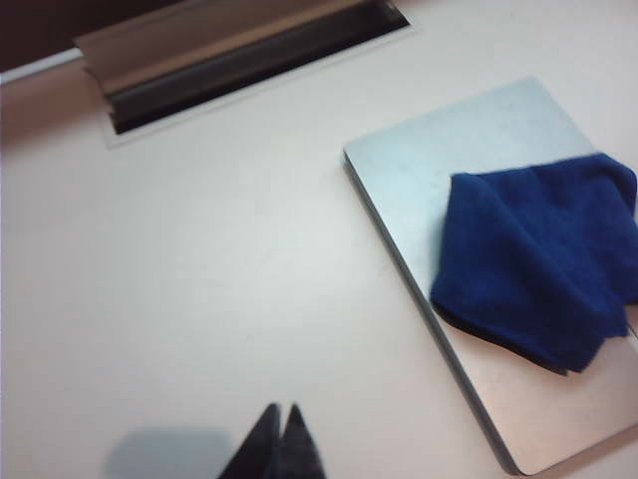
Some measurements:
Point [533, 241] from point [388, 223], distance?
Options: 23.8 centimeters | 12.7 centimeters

12.7 centimeters

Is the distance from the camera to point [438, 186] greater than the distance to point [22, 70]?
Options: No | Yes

No

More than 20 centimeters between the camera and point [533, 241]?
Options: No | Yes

Yes

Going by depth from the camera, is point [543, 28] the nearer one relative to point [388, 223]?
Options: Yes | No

No

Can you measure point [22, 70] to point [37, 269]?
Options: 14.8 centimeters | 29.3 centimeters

29.3 centimeters

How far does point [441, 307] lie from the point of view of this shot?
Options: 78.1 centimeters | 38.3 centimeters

38.3 centimeters

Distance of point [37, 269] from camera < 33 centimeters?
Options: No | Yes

No

